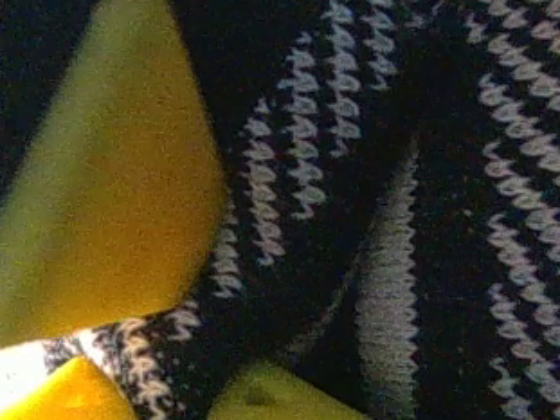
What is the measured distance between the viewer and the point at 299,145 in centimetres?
8.6

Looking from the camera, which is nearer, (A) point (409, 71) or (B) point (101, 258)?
(B) point (101, 258)

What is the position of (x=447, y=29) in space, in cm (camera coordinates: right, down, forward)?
(2.2, -2.4, 9.7)

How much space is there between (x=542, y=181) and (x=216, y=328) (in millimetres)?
42

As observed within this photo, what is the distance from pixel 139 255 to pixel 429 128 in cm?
4.7

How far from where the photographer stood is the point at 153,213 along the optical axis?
6.7 cm

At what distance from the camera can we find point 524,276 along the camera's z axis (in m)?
0.09

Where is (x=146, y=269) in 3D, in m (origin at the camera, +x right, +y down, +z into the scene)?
(-0.013, 0.006, 0.070)

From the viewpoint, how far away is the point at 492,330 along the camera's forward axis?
0.298ft

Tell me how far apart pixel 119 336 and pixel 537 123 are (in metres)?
0.06

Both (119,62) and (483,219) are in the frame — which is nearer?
(119,62)

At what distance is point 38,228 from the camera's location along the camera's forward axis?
0.05 metres

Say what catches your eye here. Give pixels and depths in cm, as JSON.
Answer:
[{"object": "sock", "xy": [532, 191], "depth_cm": 8.9}]

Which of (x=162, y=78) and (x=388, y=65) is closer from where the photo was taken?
(x=162, y=78)

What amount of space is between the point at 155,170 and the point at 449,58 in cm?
4.9

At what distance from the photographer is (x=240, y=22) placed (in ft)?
0.27

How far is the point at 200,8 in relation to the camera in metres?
0.08

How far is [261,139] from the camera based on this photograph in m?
0.08
